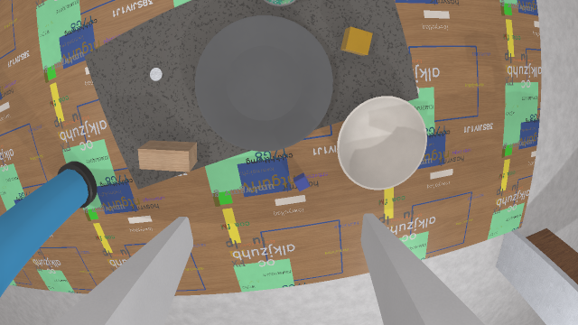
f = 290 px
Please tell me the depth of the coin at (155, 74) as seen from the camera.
Depth: 40.2 cm.
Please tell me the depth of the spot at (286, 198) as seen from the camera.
Depth: 48.5 cm.
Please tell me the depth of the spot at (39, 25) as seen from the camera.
Depth: 35.0 cm.
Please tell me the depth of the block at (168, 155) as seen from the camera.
Depth: 39.9 cm.
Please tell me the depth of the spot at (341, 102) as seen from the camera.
Depth: 43.5 cm.
